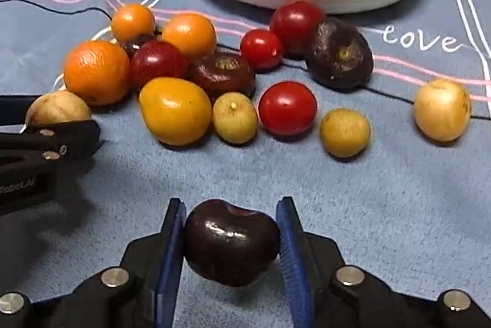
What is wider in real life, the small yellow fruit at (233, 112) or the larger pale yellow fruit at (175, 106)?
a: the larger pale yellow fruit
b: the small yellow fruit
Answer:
a
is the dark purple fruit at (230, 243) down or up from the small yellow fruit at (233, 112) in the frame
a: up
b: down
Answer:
b
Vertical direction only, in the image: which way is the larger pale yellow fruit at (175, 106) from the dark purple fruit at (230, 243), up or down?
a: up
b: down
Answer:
a
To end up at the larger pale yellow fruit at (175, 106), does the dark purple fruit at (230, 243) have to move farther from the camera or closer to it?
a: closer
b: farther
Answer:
b
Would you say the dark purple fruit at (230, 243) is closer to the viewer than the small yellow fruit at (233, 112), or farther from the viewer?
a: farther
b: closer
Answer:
b
